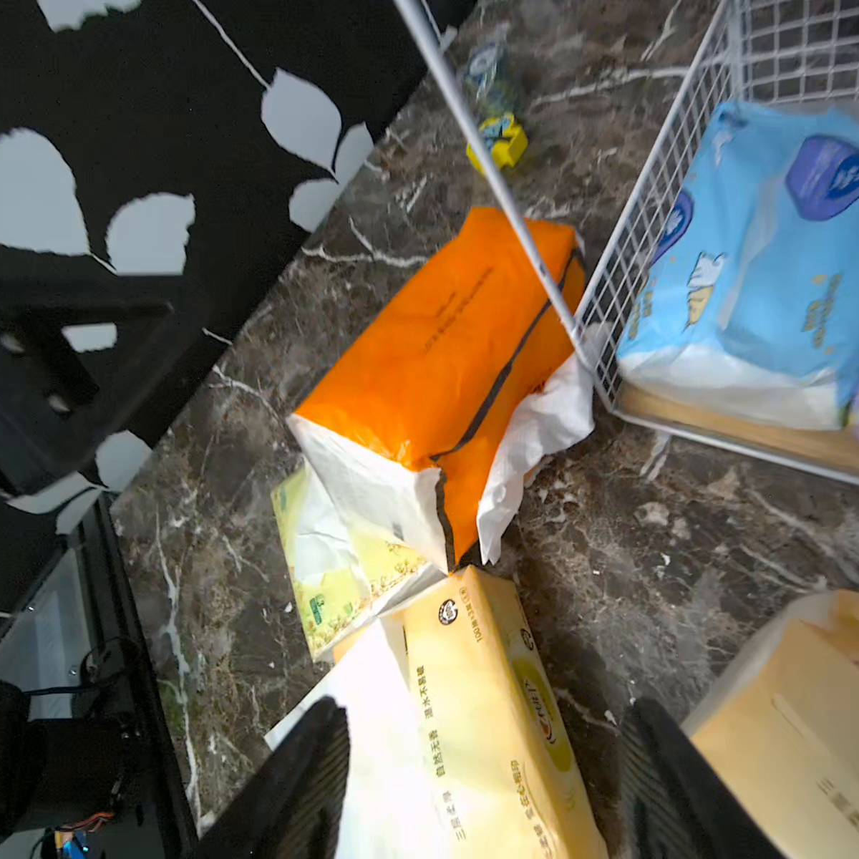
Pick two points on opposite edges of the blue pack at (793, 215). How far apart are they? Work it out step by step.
Actual span ~ 14.3 cm
Edge pixels: (724, 411), (832, 106)
Span in the image = sqrt((832 - 724)**2 + (411 - 106)**2) = 324 px
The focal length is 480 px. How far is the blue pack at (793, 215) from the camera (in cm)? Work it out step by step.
Distance = focal length * actual span / span in the image = 480 * 14.3 / 324 = 21.2 cm
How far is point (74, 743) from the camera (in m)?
0.33
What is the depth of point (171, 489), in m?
0.50
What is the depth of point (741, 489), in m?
0.23
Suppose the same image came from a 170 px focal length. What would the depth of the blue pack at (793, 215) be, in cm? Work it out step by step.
Distance = focal length * actual span / span in the image = 170 * 14.3 / 324 = 7.5 cm
